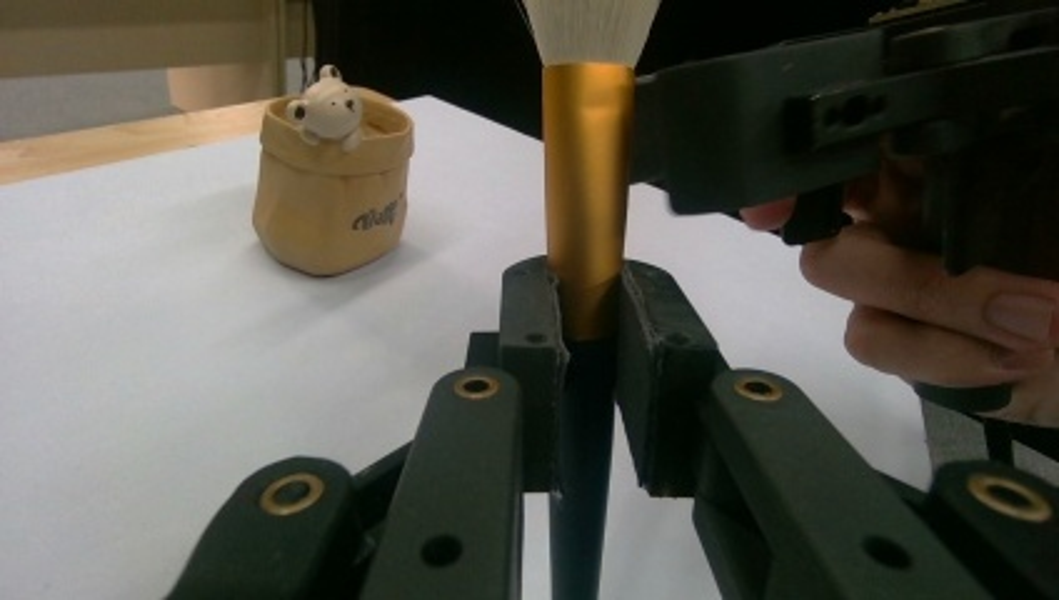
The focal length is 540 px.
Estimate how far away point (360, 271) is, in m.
0.31
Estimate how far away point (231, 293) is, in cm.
27.0
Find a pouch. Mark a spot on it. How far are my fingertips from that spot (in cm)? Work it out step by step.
Where the fingertips would meet: at (578, 309), depth ≈ 11.2 cm
Pouch: at (330, 188), depth ≈ 27.0 cm
Ahead = object depth - fingertip depth = 27.0 - 11.2 = 15.8 cm
Right of the fingertips ≈ -10.9 cm
Down from the fingertips ≈ -5.8 cm
Straight-line distance = sqrt(ahead^2 + right^2 + down^2) = sqrt(15.8^2 + (-10.9)^2 + (-5.8)^2) = 20.1 cm
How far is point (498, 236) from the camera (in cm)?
37.6
